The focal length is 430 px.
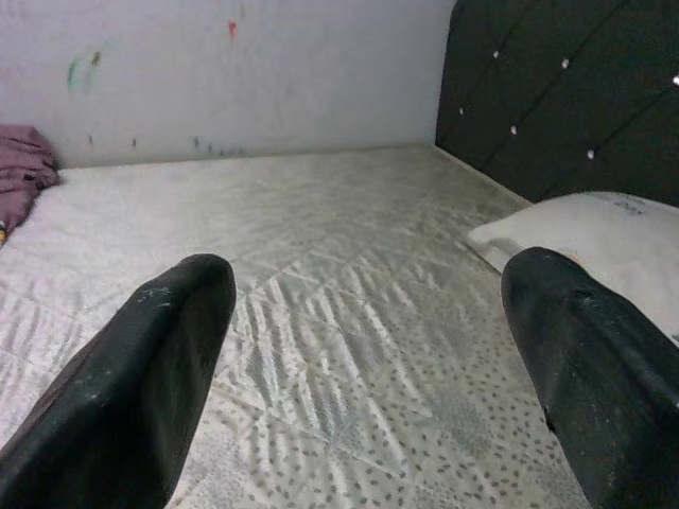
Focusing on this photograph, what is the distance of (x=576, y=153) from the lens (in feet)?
3.18

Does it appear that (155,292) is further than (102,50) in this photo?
No

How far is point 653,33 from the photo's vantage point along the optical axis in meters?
0.79

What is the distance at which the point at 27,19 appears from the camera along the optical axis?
1091mm

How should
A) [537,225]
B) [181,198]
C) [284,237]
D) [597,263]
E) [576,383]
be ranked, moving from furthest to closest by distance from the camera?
[181,198] → [284,237] → [537,225] → [597,263] → [576,383]

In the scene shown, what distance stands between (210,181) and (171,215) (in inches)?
8.87

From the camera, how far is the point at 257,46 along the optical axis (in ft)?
4.14

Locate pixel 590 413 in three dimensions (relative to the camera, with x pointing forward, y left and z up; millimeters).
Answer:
(72, -41, -26)

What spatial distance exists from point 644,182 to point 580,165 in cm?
15.0

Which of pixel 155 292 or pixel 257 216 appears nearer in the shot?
pixel 155 292

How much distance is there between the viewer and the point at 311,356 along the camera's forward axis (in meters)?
0.62

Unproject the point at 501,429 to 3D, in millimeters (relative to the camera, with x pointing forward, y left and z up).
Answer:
(522, -193, -213)

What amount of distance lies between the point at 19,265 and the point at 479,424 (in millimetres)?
841

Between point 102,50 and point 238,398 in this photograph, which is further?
point 102,50

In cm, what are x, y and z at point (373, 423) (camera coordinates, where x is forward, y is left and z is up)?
(52.5, -3.8, -20.6)

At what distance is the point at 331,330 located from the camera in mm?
670

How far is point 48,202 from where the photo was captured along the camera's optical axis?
1.04 metres

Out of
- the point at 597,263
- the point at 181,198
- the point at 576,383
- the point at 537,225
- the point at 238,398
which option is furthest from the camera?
the point at 181,198

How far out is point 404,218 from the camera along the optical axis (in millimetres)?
1021

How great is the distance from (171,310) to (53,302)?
0.79 m

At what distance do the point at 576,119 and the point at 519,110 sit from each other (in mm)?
187

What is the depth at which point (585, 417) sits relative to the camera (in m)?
0.07

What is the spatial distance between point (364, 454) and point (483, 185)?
934 millimetres
